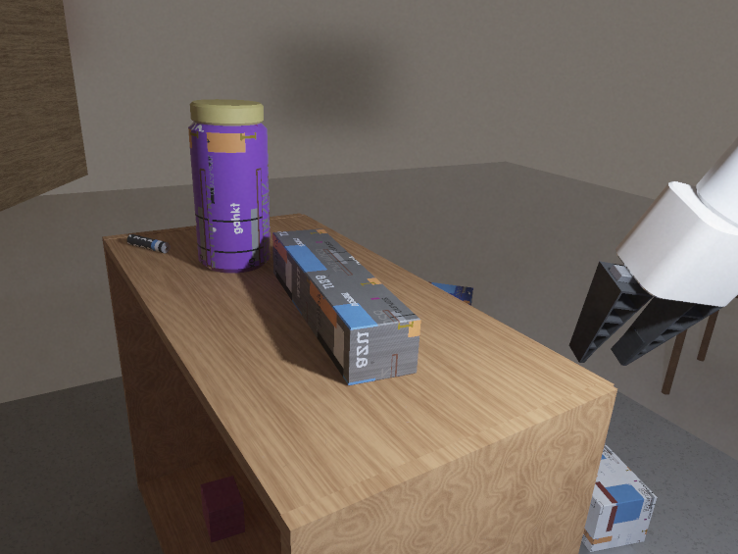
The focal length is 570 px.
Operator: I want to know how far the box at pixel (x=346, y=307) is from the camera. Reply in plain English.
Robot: Depth: 0.344 m.
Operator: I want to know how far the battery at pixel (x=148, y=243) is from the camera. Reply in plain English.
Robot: Depth: 0.528 m.
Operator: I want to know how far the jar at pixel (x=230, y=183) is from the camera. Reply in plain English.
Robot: Depth: 0.455 m.
